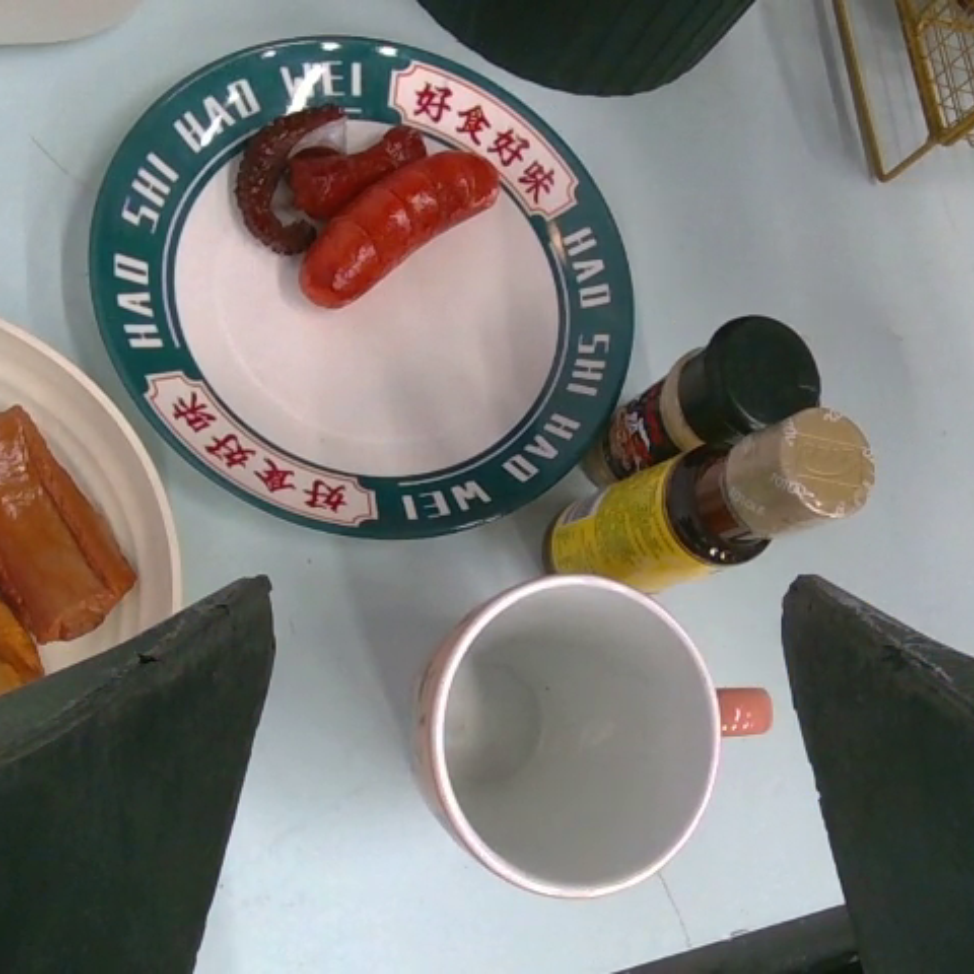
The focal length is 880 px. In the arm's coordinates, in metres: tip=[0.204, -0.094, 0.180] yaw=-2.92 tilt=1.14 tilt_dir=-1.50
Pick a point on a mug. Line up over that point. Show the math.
Mug: at (575, 711)
Going straight down, the gripper lands at: (377, 657)
Error right in the image ~ 0.063 m
Error up in the image ~ -0.018 m
Image right, in the arm's axes = (cos(yaw), sin(yaw)) = (cos(-2.92), sin(-2.92)) = (-0.976, -0.220)
Image up, in the arm's axes = (-sin(yaw), cos(yaw)) = (0.220, -0.976)
Move = error right * image right + error up * image up = 0.063 * (-0.976, -0.220) + (-0.018) * (0.220, -0.976) = (-0.065, 0.004) m
Goal = tip + move = (0.204, -0.094) + (-0.065, 0.004) = (0.139, -0.090) m
Distance to move = sqrt((-0.065)**2 + 0.004**2) = 0.065 m
Lined up already (within 0.02 m)? 0.065 >= 0.02, so no
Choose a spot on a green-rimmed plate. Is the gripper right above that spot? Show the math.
Green-rimmed plate: at (388, 416)
Going straight down, the gripper lands at: (377, 657)
Error right in the image ~ 0.000 m
Error up in the image ~ 0.089 m
Image right, in the arm's axes = (cos(yaw), sin(yaw)) = (cos(-2.92), sin(-2.92)) = (-0.976, -0.220)
Image up, in the arm's axes = (-sin(yaw), cos(yaw)) = (0.220, -0.976)
Move = error right * image right + error up * image up = 0.000 * (-0.976, -0.220) + 0.089 * (0.220, -0.976) = (0.020, -0.087) m
Goal = tip + move = (0.204, -0.094) + (0.020, -0.087) = (0.224, -0.181) m
Distance to move = sqrt(0.020**2 + (-0.087)**2) = 0.089 m
Lined up (within 0.02 m)? 0.089 >= 0.02, so no
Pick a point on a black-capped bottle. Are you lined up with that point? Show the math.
Black-capped bottle: at (741, 380)
Going straight down, the gripper lands at: (377, 657)
Error right in the image ~ 0.092 m
Error up in the image ~ 0.079 m
Image right, in the arm's axes = (cos(yaw), sin(yaw)) = (cos(-2.92), sin(-2.92)) = (-0.976, -0.220)
Image up, in the arm's axes = (-sin(yaw), cos(yaw)) = (0.220, -0.976)
Move = error right * image right + error up * image up = 0.092 * (-0.976, -0.220) + 0.079 * (0.220, -0.976) = (-0.072, -0.097) m
Goal = tip + move = (0.204, -0.094) + (-0.072, -0.097) = (0.132, -0.191) m
Distance to move = sqrt((-0.072)**2 + (-0.097)**2) = 0.121 m
Lined up (within 0.02 m)? 0.121 >= 0.02, so no
